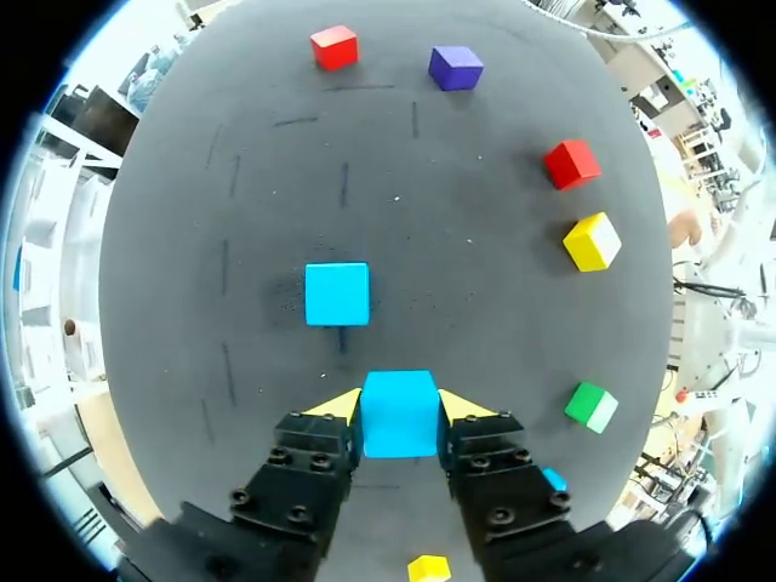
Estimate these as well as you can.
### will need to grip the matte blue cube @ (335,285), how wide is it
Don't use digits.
Three centimetres.

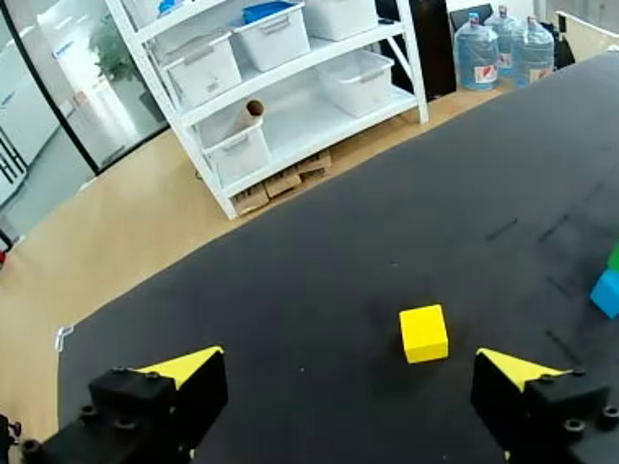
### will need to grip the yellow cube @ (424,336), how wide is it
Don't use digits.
Three centimetres.

